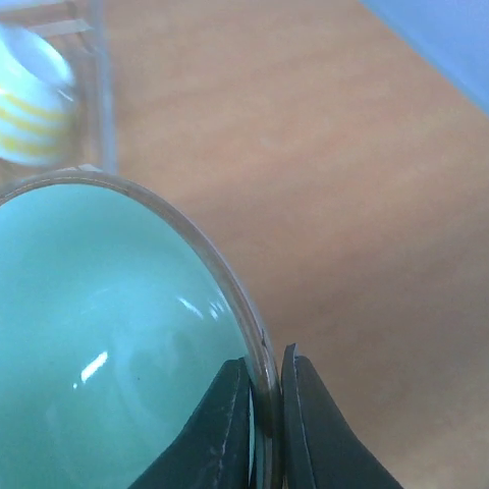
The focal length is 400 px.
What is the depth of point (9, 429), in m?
0.132
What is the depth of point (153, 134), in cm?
40.1
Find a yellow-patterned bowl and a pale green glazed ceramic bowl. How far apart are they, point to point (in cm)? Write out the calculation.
Yellow-patterned bowl: at (6, 82), depth ≈ 27.9 cm
Pale green glazed ceramic bowl: at (95, 315), depth ≈ 13.9 cm
Offset in the image plane ≈ 18.4 cm
Depth offset = 27.9 − 13.9 = 14.0 cm
Straight-line distance = √(offset in the image plane² + depth offset²) = √(18.4² + 14.0²) = 23.1 cm
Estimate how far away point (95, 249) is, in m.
0.129
